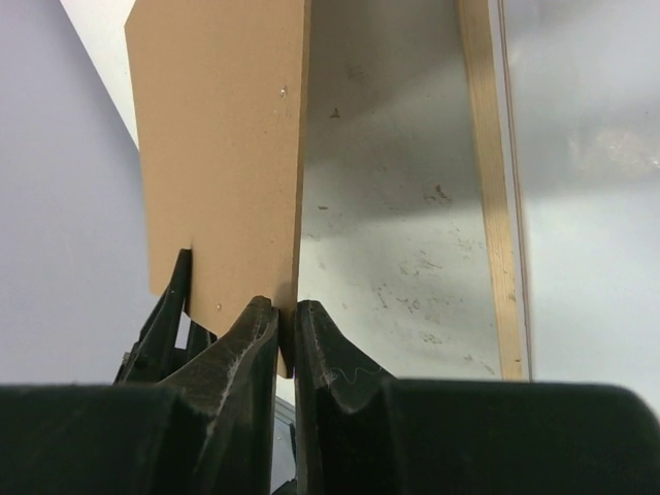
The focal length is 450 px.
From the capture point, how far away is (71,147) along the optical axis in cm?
63.5

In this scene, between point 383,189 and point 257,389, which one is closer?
point 257,389

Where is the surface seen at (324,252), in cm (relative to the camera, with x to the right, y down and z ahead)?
(-0.6, 0.4, 42.6)

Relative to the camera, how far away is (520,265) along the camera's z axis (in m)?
0.27

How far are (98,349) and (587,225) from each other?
26.84 inches

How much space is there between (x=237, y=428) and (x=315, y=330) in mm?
44

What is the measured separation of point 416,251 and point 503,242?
0.09 metres

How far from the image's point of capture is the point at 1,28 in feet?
1.87

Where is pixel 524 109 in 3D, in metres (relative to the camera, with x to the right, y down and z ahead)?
(0.094, -0.067, 0.225)

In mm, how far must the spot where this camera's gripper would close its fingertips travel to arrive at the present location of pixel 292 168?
44

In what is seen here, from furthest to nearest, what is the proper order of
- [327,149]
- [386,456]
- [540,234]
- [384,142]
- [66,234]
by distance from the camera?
1. [66,234]
2. [327,149]
3. [384,142]
4. [540,234]
5. [386,456]

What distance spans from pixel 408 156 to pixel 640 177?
4.95 inches

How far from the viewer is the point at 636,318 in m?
0.24

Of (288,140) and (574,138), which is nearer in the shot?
(288,140)

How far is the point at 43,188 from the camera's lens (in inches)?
24.18

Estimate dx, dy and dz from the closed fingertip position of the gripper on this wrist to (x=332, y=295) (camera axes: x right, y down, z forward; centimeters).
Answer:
(1.7, 3.1, 30.7)

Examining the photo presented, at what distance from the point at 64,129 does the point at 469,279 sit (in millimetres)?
612

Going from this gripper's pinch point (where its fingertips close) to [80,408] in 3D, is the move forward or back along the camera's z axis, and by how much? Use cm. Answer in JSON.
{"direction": "back", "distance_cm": 11.8}

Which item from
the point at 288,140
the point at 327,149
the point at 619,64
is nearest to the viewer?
the point at 288,140

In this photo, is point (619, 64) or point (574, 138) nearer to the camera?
point (619, 64)

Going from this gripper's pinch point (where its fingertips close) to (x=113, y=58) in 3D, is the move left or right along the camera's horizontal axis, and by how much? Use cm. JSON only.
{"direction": "left", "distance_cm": 26.2}

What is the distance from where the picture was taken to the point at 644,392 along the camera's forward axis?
0.843 ft

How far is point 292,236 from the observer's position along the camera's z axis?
0.14 meters

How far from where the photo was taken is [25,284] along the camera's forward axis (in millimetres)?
606

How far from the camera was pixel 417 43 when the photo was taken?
247mm

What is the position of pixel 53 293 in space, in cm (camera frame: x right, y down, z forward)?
(-41.0, 6.8, 62.9)

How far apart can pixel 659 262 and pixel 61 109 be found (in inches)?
28.02
